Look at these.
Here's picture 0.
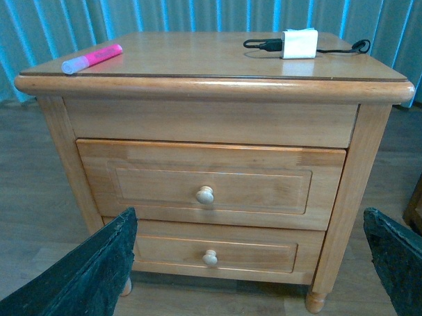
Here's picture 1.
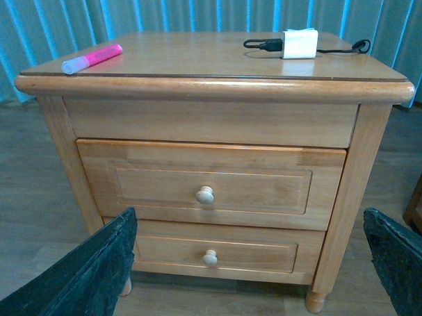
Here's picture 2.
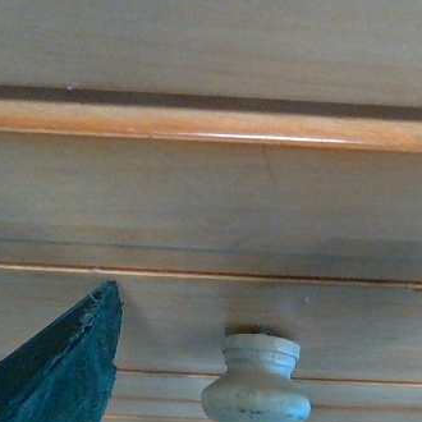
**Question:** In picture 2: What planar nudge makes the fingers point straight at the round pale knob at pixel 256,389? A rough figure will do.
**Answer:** 0.01 m left, then 0.02 m down

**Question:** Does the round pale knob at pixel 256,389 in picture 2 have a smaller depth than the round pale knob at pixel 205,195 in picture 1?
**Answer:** yes

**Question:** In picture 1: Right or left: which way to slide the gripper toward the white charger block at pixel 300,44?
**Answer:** right

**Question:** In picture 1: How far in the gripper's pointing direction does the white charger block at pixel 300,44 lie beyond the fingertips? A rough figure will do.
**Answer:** 0.32 m

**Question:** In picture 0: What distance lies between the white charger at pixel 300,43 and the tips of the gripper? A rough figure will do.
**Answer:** 0.34 m

